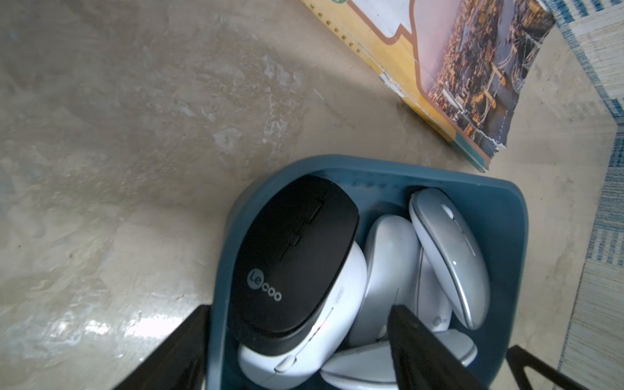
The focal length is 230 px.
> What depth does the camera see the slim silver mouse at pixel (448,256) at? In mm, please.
163
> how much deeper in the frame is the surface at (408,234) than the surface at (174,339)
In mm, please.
102
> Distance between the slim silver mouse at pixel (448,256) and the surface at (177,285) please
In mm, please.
175
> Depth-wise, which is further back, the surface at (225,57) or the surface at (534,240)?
surface at (534,240)
